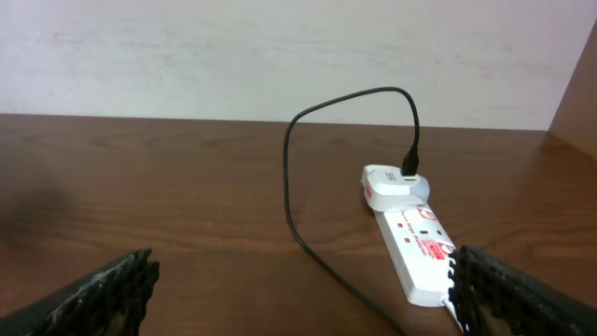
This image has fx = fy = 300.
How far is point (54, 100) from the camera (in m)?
0.585
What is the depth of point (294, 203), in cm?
39.3
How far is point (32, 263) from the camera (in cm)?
30.4
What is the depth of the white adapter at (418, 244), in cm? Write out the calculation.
Real size ≈ 15.9 cm
Opposite edges: (386, 166), (444, 304)
Size in pixels = sqrt((444 - 386)^2 + (304 - 166)^2) = 150 px
Depth = focal length * real size / size in pixels = 300 * 15.9 / 150 = 31.8 cm
